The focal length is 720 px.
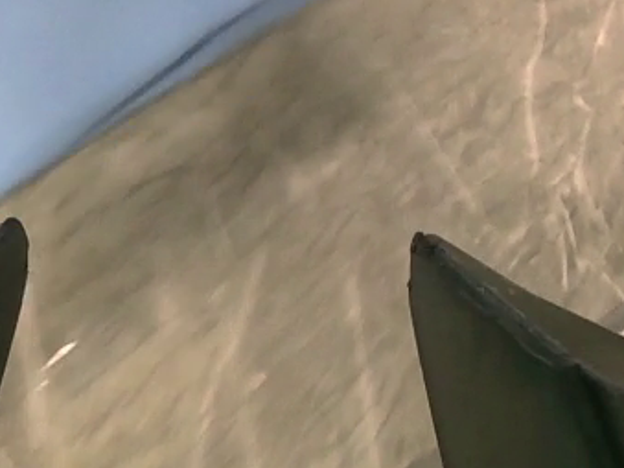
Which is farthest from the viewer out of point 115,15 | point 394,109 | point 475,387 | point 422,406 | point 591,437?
point 422,406

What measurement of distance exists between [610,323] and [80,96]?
0.251 meters

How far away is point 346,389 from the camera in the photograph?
0.305 metres

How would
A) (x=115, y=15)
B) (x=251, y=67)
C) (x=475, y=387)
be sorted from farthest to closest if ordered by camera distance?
(x=251, y=67)
(x=115, y=15)
(x=475, y=387)

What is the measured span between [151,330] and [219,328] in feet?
0.086

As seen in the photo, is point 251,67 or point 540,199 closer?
point 251,67

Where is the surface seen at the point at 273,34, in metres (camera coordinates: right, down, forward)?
(-0.015, -0.076, 0.267)

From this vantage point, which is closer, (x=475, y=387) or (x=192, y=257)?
(x=475, y=387)

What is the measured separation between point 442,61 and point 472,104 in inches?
0.87

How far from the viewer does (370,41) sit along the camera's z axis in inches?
11.06

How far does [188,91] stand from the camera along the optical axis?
26.1cm

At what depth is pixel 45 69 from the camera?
0.786 ft

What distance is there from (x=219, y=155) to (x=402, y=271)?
0.298ft

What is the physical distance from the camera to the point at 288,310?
0.290 metres

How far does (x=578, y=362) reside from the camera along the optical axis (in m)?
0.086

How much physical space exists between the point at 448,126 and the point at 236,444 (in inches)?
6.05

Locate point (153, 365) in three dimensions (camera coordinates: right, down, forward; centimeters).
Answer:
(-6.0, 5.0, 27.6)

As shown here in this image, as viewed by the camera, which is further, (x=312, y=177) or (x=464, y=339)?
(x=312, y=177)

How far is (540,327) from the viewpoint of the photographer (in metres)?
0.099

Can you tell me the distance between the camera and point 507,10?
0.979ft

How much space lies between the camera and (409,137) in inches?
11.57

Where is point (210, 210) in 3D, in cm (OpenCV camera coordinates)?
(-3.9, -0.9, 27.2)

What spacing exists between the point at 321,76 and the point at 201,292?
0.311 ft
